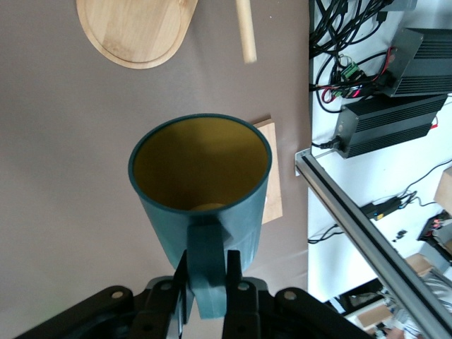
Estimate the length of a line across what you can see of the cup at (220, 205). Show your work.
Physical size ≈ 11.0 cm
Endpoints: (178, 119), (249, 264)
Size in pixels = √((249 - 178)² + (264 - 119)²) = 161 px
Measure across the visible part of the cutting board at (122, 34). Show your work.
Physical size ≈ 13.0 cm
Endpoints: (85, 34), (185, 34)
Size in pixels = 185 - 85 = 100 px
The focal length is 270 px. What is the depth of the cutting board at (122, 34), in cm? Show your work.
Depth = focal length × physical size / size in pixels = 270 × 13.0 / 100 = 35.1 cm
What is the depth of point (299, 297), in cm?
10.7
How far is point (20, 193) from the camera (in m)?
0.476
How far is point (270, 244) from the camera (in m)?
0.882
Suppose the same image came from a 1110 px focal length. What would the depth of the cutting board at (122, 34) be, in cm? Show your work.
Depth = focal length × physical size / size in pixels = 1110 × 13.0 / 100 = 144.3 cm
